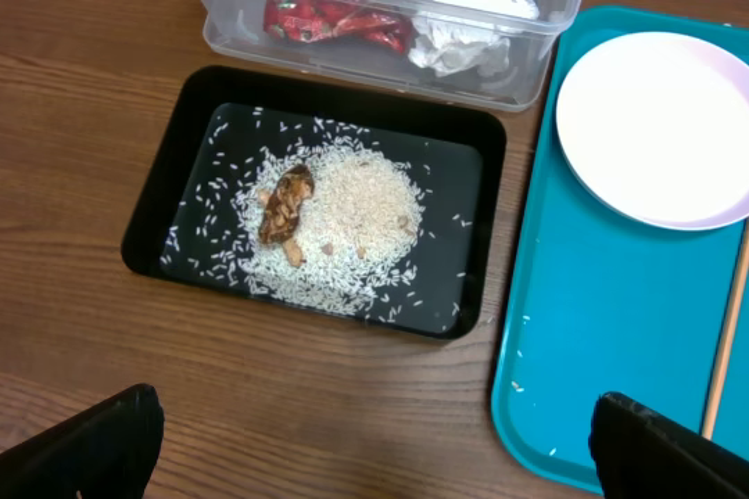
(1) left or right of the gripper, the white plate at (672, 122)?
Solution: Right.
(2) Estimate the left/right move needed to align the gripper with the small brown food scrap at (296, 187). In mm, please.
Solution: 67 millimeters left.
(3) In this image, how far are the gripper's fingertips from the chopstick at (745, 254)? In mm, please.
Solution: 394 millimeters.
(4) How far past the fingertips, in the pointing direction, is the small brown food scrap at (296, 187)? In mm, please.
Solution: 281 millimeters.
(5) Along the gripper's forward direction, how far do the fingertips have left to the white plate at (672, 122)? In mm, please.
Solution: 326 millimeters.
